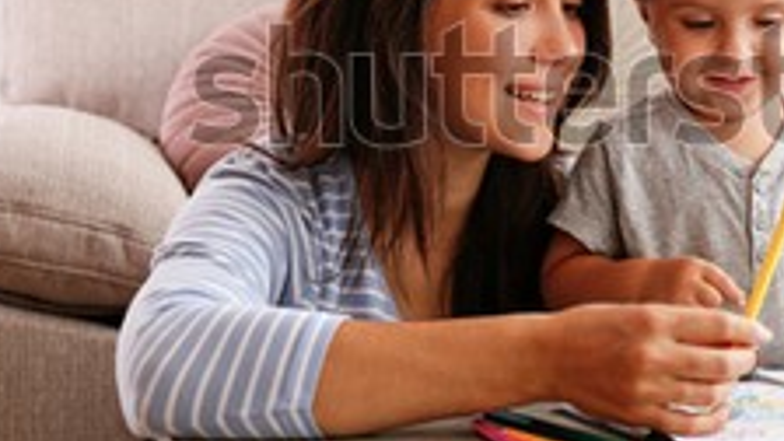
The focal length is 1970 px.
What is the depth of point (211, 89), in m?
2.65
